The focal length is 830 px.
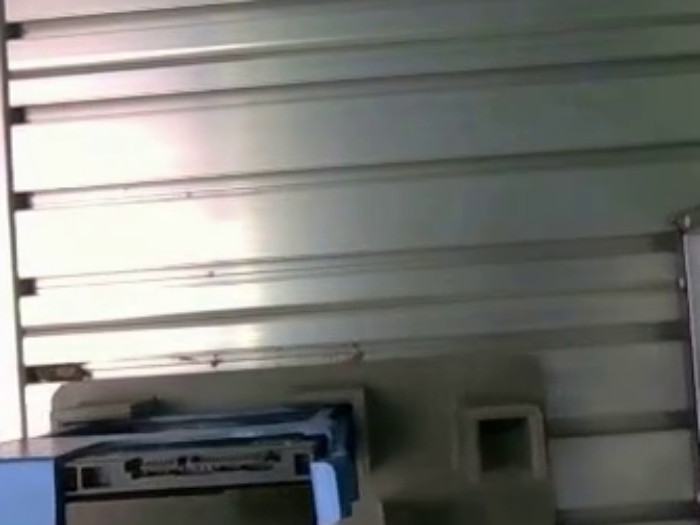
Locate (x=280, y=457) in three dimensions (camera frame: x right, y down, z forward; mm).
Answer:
(-18, 51, 215)

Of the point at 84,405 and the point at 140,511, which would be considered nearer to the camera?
the point at 140,511

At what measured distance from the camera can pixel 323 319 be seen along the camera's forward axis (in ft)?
1.223

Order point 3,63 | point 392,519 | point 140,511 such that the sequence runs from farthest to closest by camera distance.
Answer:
point 3,63 → point 392,519 → point 140,511

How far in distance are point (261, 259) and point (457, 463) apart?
0.414 ft

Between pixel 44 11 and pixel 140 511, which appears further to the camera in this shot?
pixel 44 11

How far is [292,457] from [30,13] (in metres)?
0.274

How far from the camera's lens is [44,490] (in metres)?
0.210

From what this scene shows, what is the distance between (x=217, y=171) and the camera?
0.379 meters

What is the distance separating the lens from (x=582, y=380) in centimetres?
36.7

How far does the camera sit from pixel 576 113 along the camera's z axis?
37.7cm

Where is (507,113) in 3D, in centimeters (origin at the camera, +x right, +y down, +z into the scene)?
(7.1, -6.7, 37.8)

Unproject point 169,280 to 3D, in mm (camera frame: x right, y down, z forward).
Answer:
(-82, 8, 376)

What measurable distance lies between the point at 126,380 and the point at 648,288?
238mm

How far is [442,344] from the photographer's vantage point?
0.370 m

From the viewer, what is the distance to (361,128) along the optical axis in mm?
379

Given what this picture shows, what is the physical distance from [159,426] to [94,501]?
0.106 meters

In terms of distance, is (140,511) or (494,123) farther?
(494,123)

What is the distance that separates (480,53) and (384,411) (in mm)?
168

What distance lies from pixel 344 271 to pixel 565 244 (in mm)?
100

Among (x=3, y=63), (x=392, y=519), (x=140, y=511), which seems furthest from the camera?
(x=3, y=63)

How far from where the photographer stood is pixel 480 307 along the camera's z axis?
0.371 m

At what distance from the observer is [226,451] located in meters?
0.217
